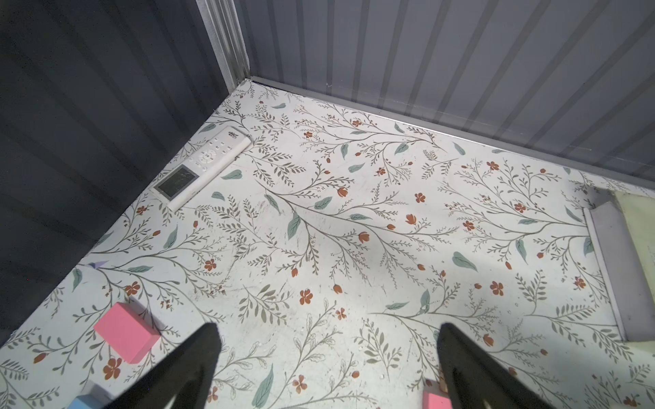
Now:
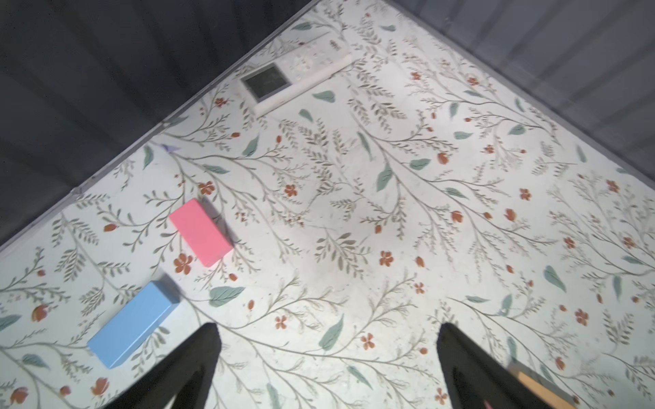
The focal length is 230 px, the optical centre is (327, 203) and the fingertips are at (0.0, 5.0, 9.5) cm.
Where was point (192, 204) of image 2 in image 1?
[116, 309]
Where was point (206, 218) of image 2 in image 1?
[130, 317]
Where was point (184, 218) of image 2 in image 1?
[109, 325]
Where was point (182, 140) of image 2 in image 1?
[108, 254]
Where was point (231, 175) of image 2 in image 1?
[154, 270]
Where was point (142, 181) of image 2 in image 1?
[71, 302]
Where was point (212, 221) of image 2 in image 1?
[138, 317]
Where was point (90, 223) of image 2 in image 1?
[20, 360]
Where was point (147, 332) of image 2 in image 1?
out of view
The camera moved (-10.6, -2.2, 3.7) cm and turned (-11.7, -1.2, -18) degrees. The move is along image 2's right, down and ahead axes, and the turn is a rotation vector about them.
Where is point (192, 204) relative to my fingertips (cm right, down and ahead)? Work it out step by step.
Match in image 1: (116, 309)
Lens distortion: small
Without the rotation = (116, 309) rotated by (11.7, 1.2, 18) degrees = (119, 192)
Disparity in x = 119 - 192 = -73 px
Pixels from centre = 119 - 327 = -208 px
Depth = (focal length * move right - pixels from centre * move ahead) / disparity = (230 * (-10.6) - (-208) * 3.7) / (-73) = (-2438 - (-769.6)) / (-73) = -1668.4 / (-73) = 22.9 cm
Right of the camera = (x - centre x) * depth / focal length = (192 - 327) * 22.9 / 230 = -13.4 cm
Down from the camera = (y - centre y) * depth / focal length = (204 - 203) * 22.9 / 230 = 0.1 cm
From the fingertips = (right, down, depth) - fingertips = (-13.4, 0.1, 22.9) - (0.0, 5.0, 9.5) = (-13.4, -4.9, 13.4) cm
Between the fingers? no
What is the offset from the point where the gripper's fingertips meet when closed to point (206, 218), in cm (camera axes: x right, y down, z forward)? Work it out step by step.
Match in image 1: (130, 317)
Lens distortion: small
Without the rotation = (130, 317) rotated by (11.7, 1.2, 18) degrees = (131, 203)
Disparity in x = 131 - 206 = -75 px
Pixels from centre = 131 - 327 = -196 px
Depth = (focal length * move right - pixels from centre * move ahead) / disparity = (230 * (-10.6) - (-196) * 3.7) / (-75) = (-2438 - (-725.2)) / (-75) = -1712.8 / (-75) = 22.8 cm
Right of the camera = (x - centre x) * depth / focal length = (206 - 327) * 22.8 / 230 = -12.0 cm
Down from the camera = (y - centre y) * depth / focal length = (218 - 203) * 22.8 / 230 = 1.5 cm
From the fingertips = (right, down, depth) - fingertips = (-12.0, 1.5, 22.8) - (0.0, 5.0, 9.5) = (-12.0, -3.5, 13.3) cm
Between the fingers? no
